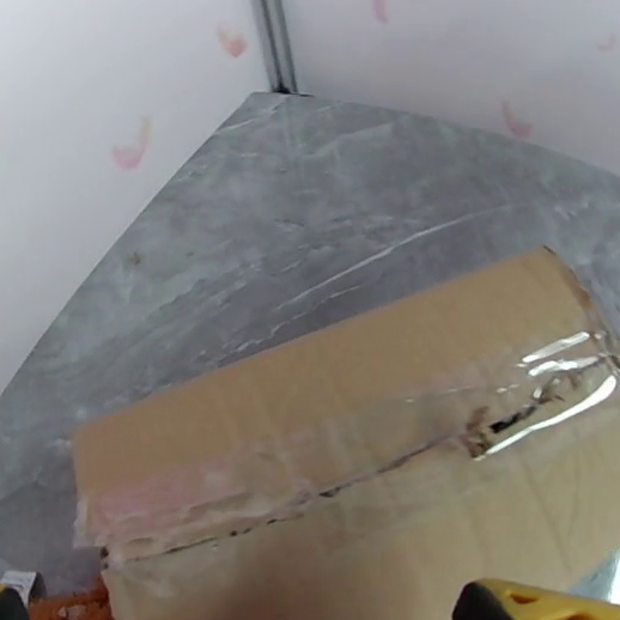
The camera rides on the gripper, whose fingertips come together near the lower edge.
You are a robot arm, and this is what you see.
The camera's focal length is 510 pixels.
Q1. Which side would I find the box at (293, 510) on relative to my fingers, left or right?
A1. right

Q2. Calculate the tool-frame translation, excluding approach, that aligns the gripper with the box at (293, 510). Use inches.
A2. right: 0.6 in, down: 1.2 in

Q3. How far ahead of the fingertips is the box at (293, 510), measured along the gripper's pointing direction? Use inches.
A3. 2.5 in

